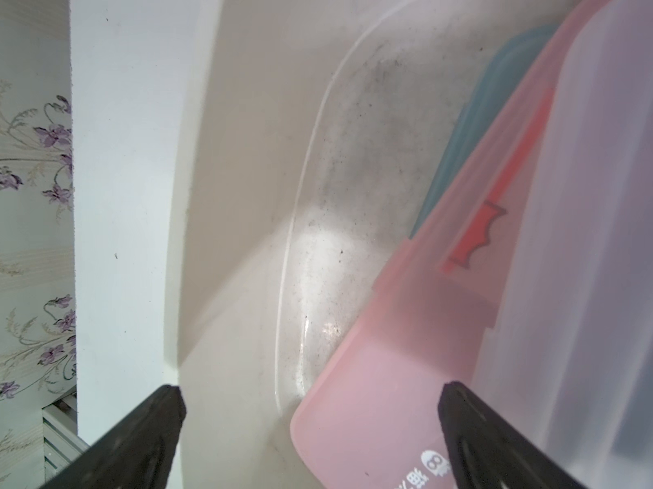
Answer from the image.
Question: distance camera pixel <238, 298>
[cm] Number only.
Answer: 12.9

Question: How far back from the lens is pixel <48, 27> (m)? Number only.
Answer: 0.236

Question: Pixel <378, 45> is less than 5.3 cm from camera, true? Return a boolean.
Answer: false

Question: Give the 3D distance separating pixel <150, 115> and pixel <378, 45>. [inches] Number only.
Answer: 6.4

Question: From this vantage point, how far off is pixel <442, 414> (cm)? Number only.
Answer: 9.7

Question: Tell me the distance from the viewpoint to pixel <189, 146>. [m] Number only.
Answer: 0.086

